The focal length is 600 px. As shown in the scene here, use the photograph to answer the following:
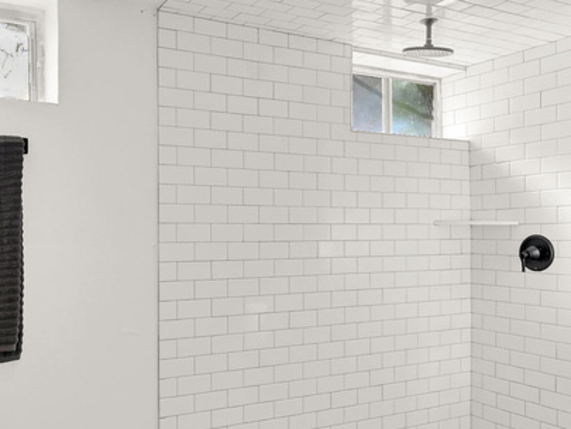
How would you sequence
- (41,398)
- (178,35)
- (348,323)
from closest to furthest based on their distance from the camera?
(41,398)
(178,35)
(348,323)

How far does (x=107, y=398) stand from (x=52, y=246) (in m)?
0.68

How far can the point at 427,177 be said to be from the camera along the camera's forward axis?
3.55m

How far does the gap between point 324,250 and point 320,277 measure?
0.45 feet

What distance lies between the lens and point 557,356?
128 inches

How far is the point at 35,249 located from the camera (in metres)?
2.26

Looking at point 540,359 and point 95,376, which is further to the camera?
point 540,359

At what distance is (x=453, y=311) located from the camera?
11.9 ft

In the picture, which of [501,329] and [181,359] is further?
[501,329]

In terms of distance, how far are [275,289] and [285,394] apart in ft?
1.68

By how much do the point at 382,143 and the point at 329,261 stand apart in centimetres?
72

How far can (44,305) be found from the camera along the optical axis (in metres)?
2.28

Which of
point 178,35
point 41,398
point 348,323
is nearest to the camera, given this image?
point 41,398

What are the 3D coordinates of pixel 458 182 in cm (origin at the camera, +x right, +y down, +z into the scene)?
(95, -17, 370)

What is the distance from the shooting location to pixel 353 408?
317 cm

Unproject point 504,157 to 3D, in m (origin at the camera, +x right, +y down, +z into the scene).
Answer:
(1.14, -0.30, 3.55)

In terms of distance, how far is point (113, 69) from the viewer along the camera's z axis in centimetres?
248

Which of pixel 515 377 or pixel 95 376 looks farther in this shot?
pixel 515 377

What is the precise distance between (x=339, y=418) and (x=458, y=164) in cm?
161

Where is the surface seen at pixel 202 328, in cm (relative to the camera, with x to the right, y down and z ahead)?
(-39, 52, 268)

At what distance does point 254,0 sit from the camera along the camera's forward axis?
2607mm

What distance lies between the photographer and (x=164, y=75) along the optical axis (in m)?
2.62

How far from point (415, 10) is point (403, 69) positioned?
2.75 feet
